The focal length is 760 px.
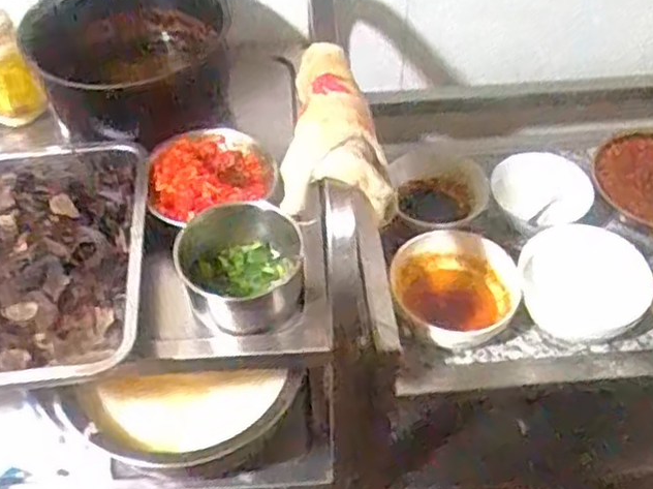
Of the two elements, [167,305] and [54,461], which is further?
[54,461]

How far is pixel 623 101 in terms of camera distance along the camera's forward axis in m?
1.141

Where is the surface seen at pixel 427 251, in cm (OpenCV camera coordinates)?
(12.1, 0.9, 91.0)

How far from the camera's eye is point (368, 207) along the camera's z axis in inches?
26.69

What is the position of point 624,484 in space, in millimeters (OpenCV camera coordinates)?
(485, 390, 1236)

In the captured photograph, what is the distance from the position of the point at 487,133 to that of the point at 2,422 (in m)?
0.779

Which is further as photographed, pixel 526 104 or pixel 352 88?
pixel 526 104

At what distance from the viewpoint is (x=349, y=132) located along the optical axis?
66.7cm

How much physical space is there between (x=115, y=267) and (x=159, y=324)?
8.4 centimetres

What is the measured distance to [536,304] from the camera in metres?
0.880

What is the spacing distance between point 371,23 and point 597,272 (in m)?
0.496

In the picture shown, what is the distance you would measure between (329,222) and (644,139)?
597 mm

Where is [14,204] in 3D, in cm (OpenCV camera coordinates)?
(-31.8, -4.1, 77.2)

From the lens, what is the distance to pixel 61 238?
0.754 meters

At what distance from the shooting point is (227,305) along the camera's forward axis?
71.3 centimetres

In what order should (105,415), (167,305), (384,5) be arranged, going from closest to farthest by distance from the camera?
(167,305)
(105,415)
(384,5)

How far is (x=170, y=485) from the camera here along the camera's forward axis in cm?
92.9

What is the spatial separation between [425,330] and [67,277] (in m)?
0.376

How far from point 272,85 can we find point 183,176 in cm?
35.0

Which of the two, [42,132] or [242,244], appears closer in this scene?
[242,244]

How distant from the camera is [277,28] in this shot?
101.9 cm

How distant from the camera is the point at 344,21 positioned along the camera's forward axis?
3.585 feet

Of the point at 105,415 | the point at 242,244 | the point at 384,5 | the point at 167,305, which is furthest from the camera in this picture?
the point at 384,5
